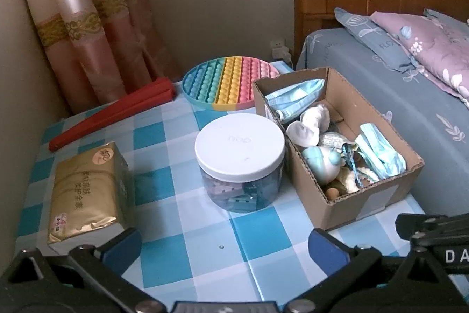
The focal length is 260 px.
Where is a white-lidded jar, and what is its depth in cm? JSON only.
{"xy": [240, 163], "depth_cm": 25.7}
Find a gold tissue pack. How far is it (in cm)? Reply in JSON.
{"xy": [86, 191], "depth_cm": 26.4}
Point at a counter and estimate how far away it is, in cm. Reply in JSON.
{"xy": [171, 259], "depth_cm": 26.6}
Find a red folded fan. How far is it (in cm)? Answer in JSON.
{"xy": [112, 116], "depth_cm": 44.7}
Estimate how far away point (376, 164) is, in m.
0.260
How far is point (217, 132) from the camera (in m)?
0.291
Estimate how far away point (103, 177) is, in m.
0.276
